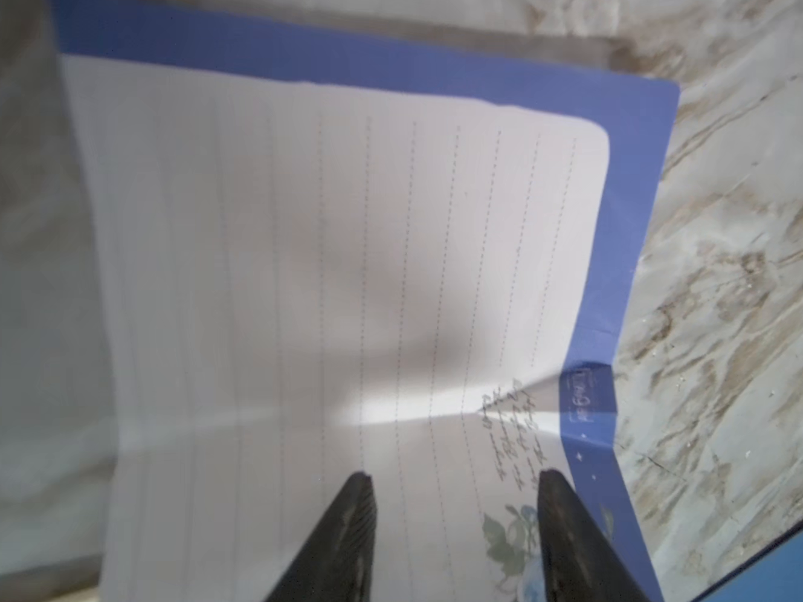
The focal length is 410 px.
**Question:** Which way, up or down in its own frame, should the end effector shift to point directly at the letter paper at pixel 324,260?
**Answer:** Move the gripper up.

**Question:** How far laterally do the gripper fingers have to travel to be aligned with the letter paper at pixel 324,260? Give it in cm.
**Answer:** Roughly 3.0 cm to the left.

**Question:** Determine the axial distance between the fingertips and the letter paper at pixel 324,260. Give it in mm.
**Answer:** 20 mm along the approach axis.

